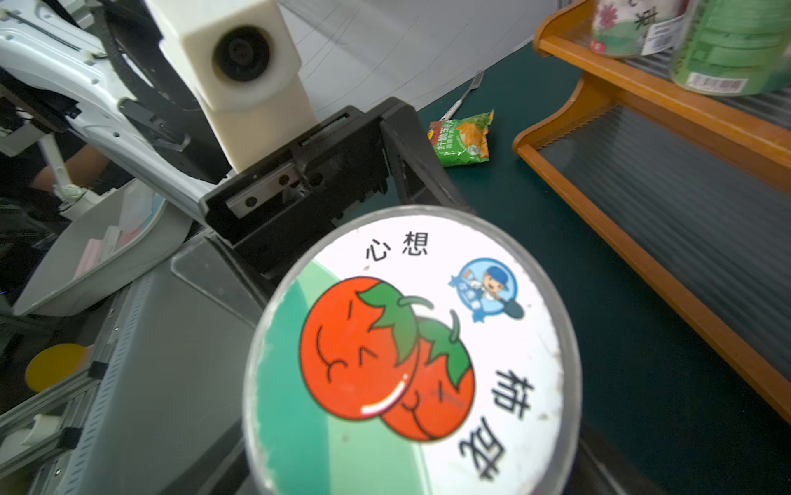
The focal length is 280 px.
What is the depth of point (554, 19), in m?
0.340
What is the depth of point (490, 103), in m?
0.612
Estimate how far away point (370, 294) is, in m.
0.072
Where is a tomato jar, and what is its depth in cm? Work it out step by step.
Pixel: (413, 377)
Opposite edges: (250, 350), (577, 350)
Apparent size = 577 - 250 = 327 px
True size ≈ 7.6 cm
Distance = focal length * true size / apparent size = 280 * 7.6 / 327 = 6.5 cm
